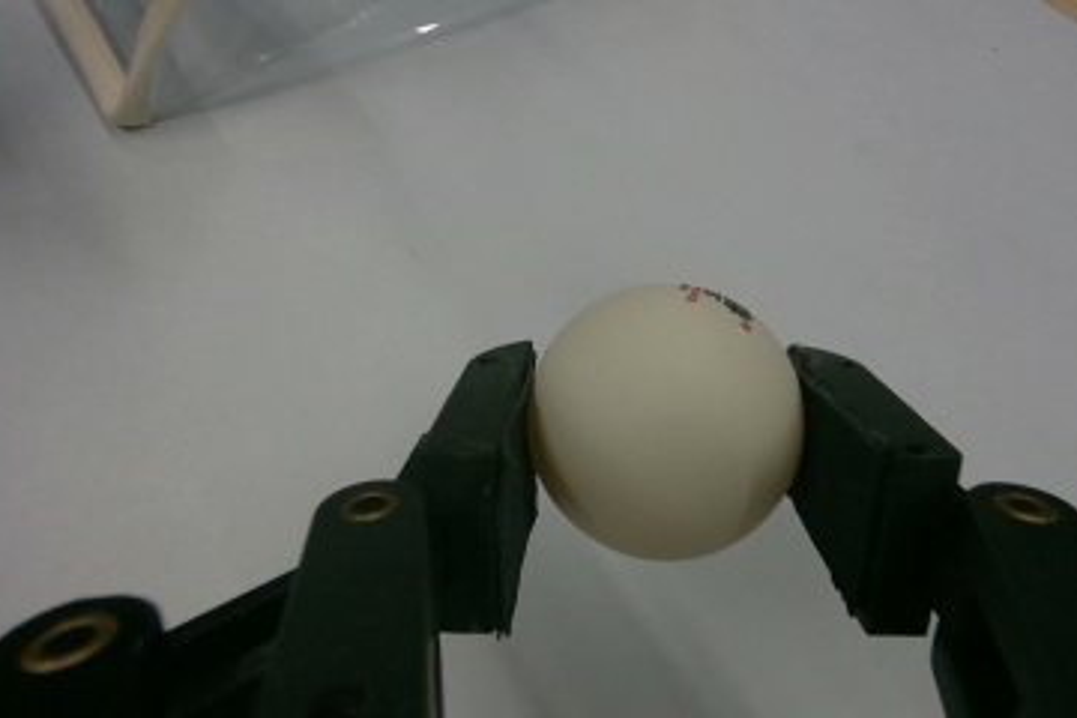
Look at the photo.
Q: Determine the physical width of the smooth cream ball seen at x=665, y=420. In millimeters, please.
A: The smooth cream ball seen at x=665, y=420: about 35 mm.
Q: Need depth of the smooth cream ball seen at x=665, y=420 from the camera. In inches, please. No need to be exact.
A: Approximately 3 in.
